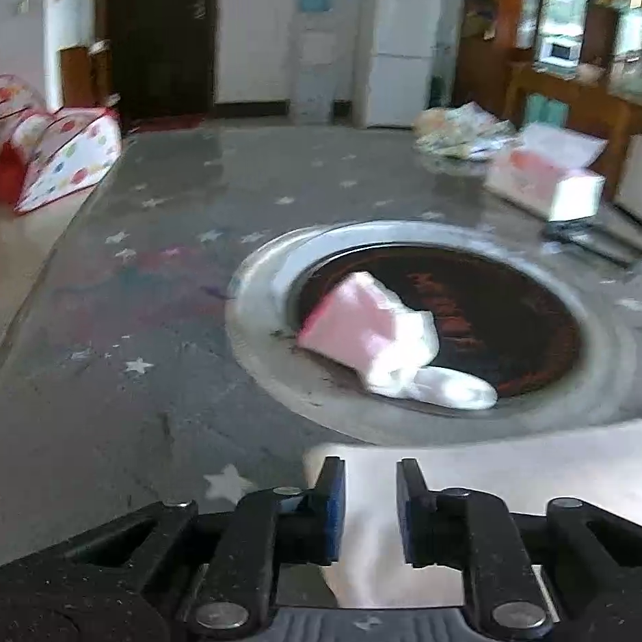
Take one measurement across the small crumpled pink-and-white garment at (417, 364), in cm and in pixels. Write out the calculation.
Real size ≈ 12.1 cm
Edge pixels: (321, 301), (485, 408)
Size in the image = √((485 − 321)² + (408 − 301)²) = 196 px
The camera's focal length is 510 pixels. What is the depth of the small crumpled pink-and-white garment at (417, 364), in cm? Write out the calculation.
Distance = focal length × real size / size in the image = 510 × 12.1 / 196 = 31.5 cm
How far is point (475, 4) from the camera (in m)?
3.519
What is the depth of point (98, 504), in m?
0.215
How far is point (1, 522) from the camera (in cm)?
19.3
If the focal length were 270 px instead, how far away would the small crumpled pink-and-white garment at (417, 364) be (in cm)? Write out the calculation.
Distance = focal length × real size / size in the image = 270 × 12.1 / 196 = 16.7 cm
